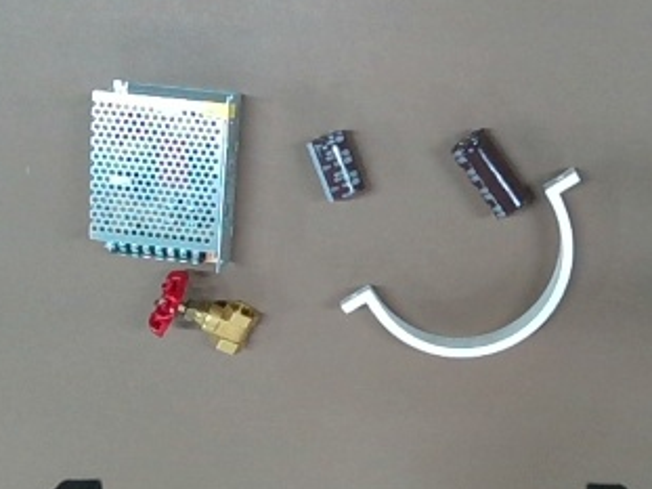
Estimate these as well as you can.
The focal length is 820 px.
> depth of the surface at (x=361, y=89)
0.595 m
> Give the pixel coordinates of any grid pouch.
I can't tell, because I don't see any grid pouch.
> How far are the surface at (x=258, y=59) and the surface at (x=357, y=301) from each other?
0.192 m
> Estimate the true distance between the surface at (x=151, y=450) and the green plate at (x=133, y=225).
I don't see any green plate in this image.
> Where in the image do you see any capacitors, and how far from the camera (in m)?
(x=336, y=162), 0.586 m
